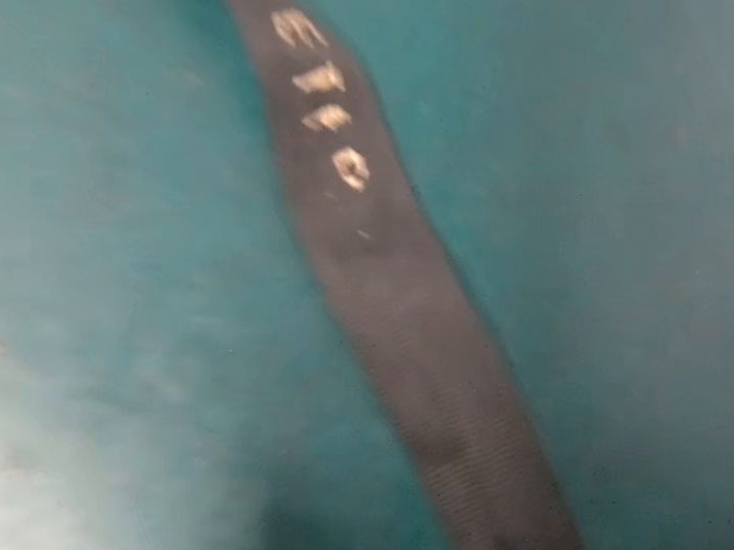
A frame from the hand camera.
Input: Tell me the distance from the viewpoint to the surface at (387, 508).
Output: Approx. 13.8 centimeters.
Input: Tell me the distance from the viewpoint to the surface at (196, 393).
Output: Approx. 13.4 centimeters.
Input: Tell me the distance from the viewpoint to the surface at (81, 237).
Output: Approx. 13.4 centimeters.
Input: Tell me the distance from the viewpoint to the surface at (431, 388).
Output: Approx. 14.3 centimeters.
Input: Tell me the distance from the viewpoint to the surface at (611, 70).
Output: Approx. 16.1 centimeters.
